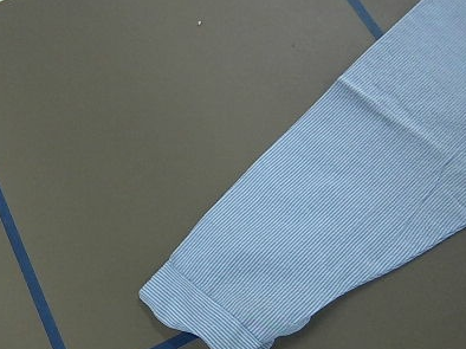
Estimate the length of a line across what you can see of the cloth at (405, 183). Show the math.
Real span ≈ 17.1 cm
Opposite edges: (324, 95), (452, 233)
Span in the image = √((452 - 324)² + (233 - 95)²) = 188 px
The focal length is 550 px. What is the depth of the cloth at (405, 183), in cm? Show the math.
Distance = focal length × real span / span in the image = 550 × 17.1 / 188 = 50.0 cm
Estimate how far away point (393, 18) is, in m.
0.551
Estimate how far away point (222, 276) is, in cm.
47.3
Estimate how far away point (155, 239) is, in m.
0.491
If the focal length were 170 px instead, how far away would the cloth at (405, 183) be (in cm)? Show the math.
Distance = focal length × real span / span in the image = 170 × 17.1 / 188 = 15.5 cm
